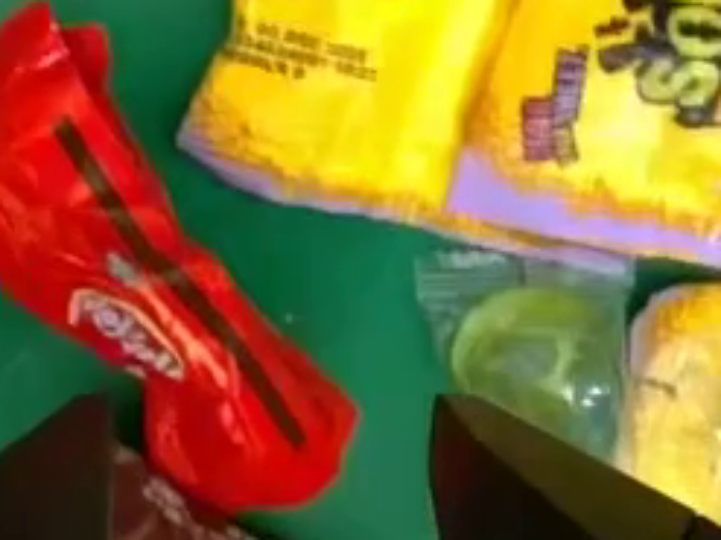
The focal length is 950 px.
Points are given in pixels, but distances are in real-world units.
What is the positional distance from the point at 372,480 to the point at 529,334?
0.04 metres

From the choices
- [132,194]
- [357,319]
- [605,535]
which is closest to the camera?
[605,535]

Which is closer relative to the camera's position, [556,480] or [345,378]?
[556,480]

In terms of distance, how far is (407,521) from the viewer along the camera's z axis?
177mm

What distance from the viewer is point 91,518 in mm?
87

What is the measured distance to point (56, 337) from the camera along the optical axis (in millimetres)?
150

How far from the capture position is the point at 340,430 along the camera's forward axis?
15.0 centimetres

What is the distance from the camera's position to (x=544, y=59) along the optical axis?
0.15m

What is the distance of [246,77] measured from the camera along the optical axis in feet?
0.47

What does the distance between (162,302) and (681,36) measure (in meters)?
0.09

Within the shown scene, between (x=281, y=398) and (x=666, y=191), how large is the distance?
70 mm

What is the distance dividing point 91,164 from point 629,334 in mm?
101

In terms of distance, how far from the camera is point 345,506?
0.567 feet

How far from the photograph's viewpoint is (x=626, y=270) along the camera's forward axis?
0.568ft

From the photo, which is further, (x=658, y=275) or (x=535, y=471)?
(x=658, y=275)

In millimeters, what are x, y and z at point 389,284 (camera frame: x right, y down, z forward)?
(4, 3, 166)

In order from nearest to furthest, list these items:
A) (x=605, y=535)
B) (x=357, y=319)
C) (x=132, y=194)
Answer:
(x=605, y=535)
(x=132, y=194)
(x=357, y=319)

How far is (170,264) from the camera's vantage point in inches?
5.15

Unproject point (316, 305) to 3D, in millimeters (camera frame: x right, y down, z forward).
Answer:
(-8, 6, 163)

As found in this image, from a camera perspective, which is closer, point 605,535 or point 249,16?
point 605,535

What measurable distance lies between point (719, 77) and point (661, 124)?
1.0 cm

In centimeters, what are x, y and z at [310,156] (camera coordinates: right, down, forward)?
(-0.8, -1.8, 14.9)

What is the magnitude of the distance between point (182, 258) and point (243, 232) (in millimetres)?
25
